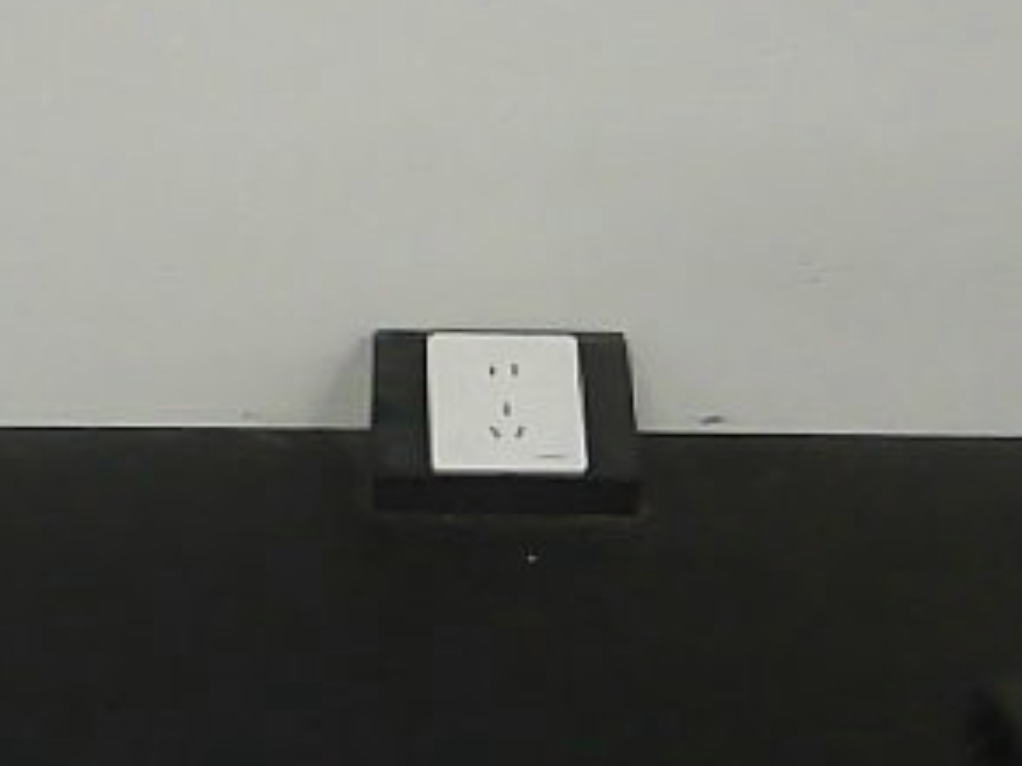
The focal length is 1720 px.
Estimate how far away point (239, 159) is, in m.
0.961
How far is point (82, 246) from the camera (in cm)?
98.3
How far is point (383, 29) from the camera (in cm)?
92.6
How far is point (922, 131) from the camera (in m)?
0.950
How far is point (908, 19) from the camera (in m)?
0.923
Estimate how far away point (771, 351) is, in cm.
100.1
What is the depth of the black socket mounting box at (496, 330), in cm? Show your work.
Endpoints: (372, 334), (621, 327)
True size ≈ 14.3 cm
Size in pixels = √((621 - 372)² + (334 - 327)²) = 249 px
Distance from the camera = focal length × true size / size in pixels = 1720 × 14.3 / 249 = 98.8 cm
